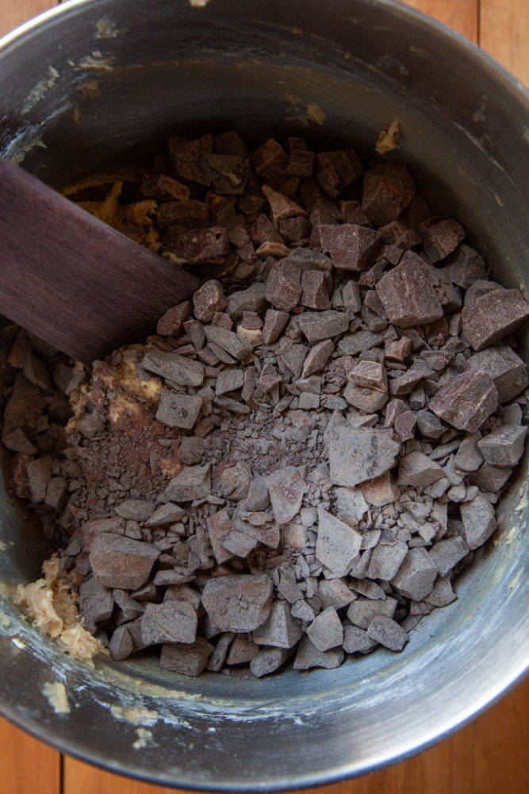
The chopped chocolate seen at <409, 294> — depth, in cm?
29.1
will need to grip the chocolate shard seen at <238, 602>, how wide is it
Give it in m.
0.022
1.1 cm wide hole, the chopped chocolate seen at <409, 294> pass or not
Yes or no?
No.
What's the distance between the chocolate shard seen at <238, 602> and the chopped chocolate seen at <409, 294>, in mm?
117
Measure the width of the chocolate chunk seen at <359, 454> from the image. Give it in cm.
2.3
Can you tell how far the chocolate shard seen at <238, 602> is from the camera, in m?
0.284
